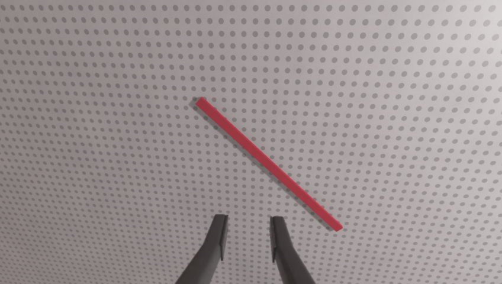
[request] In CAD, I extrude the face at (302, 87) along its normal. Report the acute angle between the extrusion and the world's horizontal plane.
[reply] 90 deg
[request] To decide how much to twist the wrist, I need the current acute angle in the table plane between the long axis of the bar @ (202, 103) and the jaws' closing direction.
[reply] 42 deg
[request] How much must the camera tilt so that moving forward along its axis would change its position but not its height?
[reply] 64 deg
